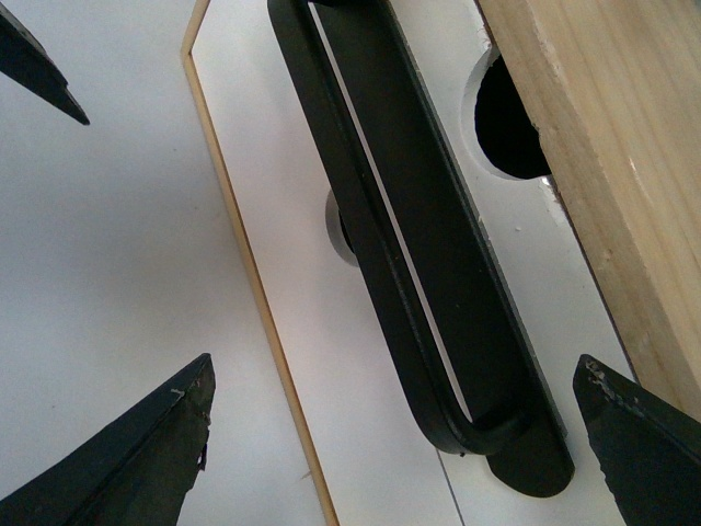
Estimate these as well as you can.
Operator: Please say distance from gripper finger tip until the thin wood edge strip at pixel <252, 275>. A rough figure will do.
Robot: About 0.18 metres.
